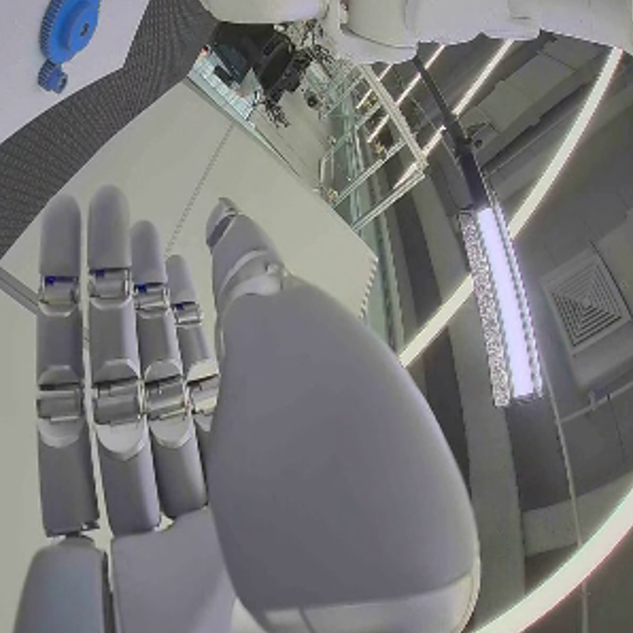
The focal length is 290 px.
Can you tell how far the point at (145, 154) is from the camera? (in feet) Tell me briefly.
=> Close to 3.5 ft.
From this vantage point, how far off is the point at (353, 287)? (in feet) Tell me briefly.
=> Looks like 5.2 ft.
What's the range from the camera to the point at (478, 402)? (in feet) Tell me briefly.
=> About 7.1 ft.
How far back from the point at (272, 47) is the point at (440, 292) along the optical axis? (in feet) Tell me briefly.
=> 3.5 ft more distance.
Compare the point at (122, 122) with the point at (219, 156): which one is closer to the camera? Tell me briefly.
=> That's the point at (122, 122).
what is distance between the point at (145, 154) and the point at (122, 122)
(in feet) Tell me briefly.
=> approx 2.8 ft
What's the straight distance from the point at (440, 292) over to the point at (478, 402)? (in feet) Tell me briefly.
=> Straight line: 3.0 ft.
